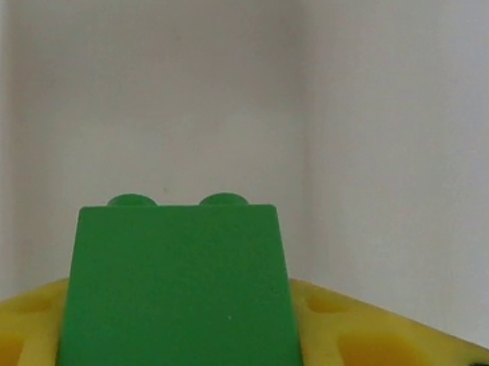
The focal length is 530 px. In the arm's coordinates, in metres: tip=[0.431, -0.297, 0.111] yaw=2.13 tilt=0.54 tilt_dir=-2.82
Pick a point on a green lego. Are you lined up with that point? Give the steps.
Green lego: at (181, 306)
Going straight down, the gripper lands at: (179, 311)
Error right in the picture ≈ -0.002 m
Error up in the picture ≈ 0.007 m
Picture right, in the arm's axes = (cos(yaw), sin(yaw)) = (cos(2.13), sin(2.13)) = (-0.531, 0.848)
Picture up, in the arm's axes = (-sin(yaw), cos(yaw)) = (-0.848, -0.531)
Move = error right × picture right + error up × picture up = -0.002 × (-0.531, 0.848) + 0.007 × (-0.848, -0.531) = (-0.005, -0.005) m
Goal = tip + move = (0.431, -0.297) + (-0.005, -0.005) = (0.426, -0.302) m
Distance to move = √((-0.005)² + (-0.005)²) = 0.007 m
Lined up (within 0.02 m)? 0.007 < 0.02, so yes
